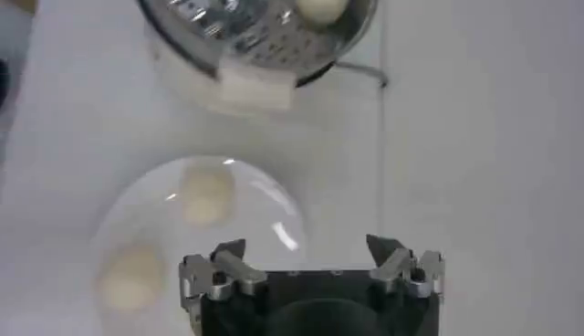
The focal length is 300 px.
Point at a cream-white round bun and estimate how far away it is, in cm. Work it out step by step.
Position in the image: (323, 17)
Opposite edges: (300, 12), (342, 12)
Span in the image = 342 - 300 = 42 px
Physical span ≈ 5.7 cm
Distance = focal length × physical span / span in the image = 300 × 5.7 / 42 = 40.7 cm
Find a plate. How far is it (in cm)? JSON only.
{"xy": [144, 221], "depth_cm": 42.8}
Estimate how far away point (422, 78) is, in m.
0.668
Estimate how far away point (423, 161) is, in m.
0.637
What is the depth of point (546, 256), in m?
0.737
